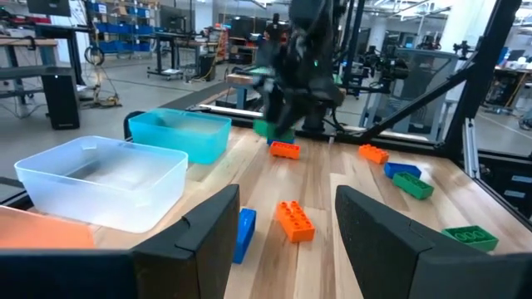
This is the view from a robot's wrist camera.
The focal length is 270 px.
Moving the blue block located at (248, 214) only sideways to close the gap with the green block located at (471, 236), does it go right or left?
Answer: right
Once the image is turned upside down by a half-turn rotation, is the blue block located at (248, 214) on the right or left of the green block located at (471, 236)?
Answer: right
